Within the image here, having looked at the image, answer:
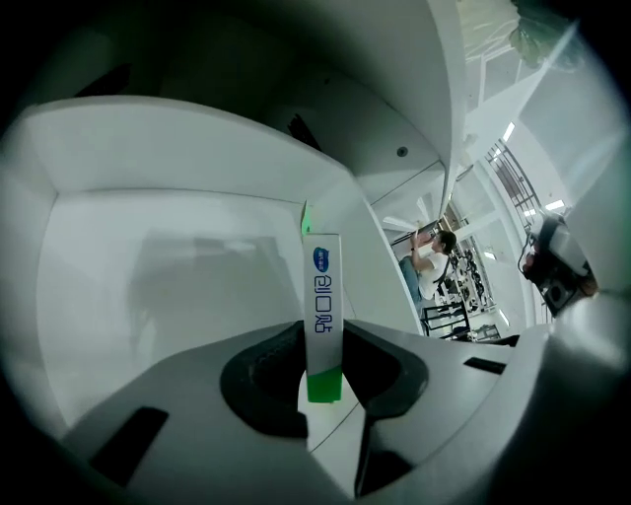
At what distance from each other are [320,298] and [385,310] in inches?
4.96

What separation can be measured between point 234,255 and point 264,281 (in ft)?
0.127

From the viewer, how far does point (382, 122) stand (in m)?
0.162

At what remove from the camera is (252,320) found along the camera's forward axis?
119 millimetres

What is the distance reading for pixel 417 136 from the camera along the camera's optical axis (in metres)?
0.137

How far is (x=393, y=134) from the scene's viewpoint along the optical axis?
0.156m

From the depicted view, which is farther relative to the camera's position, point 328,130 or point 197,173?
point 328,130

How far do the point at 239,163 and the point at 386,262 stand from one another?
0.186 meters

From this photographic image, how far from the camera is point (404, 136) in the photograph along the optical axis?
0.483ft

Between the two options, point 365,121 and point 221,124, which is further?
point 365,121

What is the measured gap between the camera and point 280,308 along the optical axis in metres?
0.138

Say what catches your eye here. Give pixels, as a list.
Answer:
- white open drawer (149, 266)

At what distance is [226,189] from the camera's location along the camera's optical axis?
131mm

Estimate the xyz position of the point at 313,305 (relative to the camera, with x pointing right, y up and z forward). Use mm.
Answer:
(-2, -33, 86)

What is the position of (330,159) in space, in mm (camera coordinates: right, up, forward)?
(16, 103, 153)

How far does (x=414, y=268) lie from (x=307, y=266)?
6.106 ft

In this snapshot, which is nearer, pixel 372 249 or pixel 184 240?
pixel 184 240

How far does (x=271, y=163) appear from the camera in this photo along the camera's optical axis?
0.123 meters
